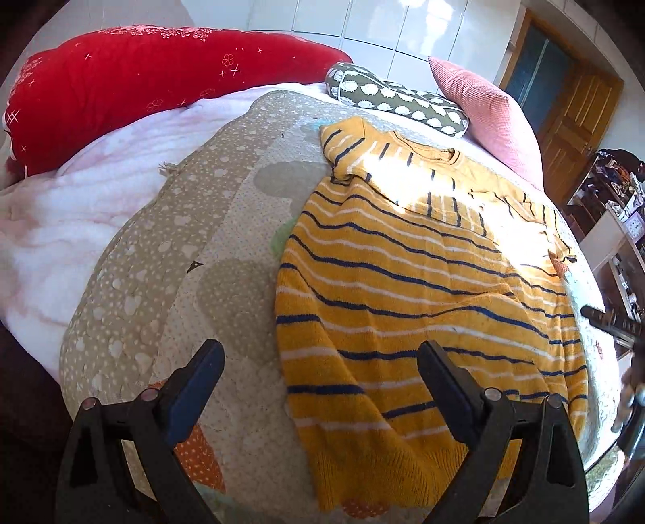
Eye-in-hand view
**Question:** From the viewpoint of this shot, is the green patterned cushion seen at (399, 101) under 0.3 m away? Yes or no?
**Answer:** no

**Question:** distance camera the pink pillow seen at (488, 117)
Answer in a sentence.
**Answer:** The pink pillow seen at (488, 117) has a depth from the camera of 0.419 m.

